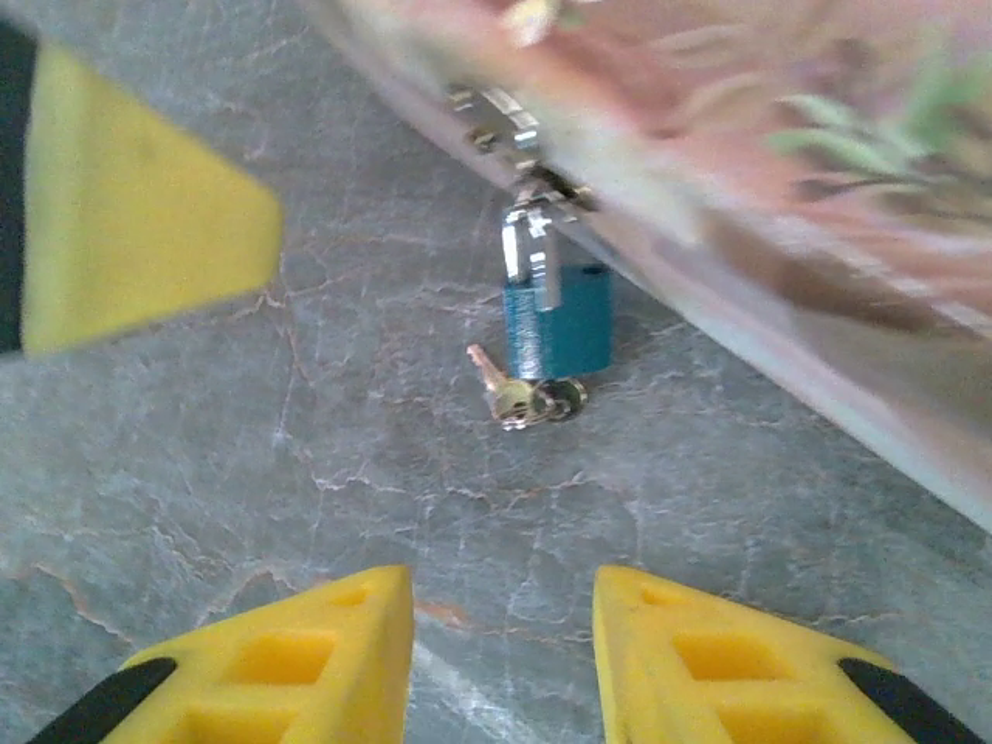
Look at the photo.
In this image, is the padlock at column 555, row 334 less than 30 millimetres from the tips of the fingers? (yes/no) no
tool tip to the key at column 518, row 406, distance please roughly 7.6 centimetres
